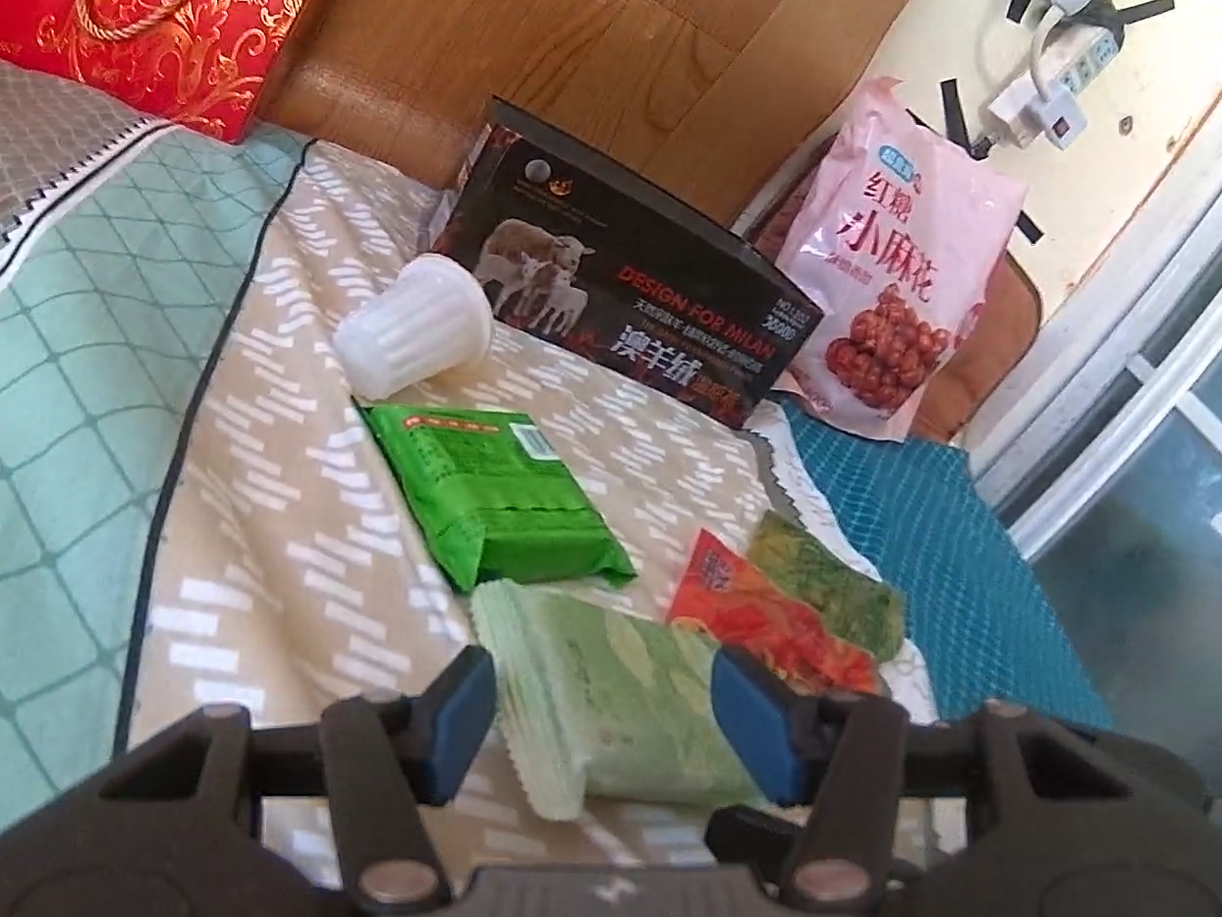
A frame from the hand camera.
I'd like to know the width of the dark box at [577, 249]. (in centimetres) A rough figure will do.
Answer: approx. 9 cm
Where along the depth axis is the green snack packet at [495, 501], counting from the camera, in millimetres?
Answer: approx. 202 mm
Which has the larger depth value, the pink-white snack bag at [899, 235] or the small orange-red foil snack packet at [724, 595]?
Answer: the pink-white snack bag
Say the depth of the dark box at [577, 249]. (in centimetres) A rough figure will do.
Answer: approx. 32 cm
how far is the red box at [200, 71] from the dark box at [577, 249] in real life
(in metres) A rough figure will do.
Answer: approx. 0.23 m
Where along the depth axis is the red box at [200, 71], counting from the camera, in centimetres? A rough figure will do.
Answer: approx. 29 cm
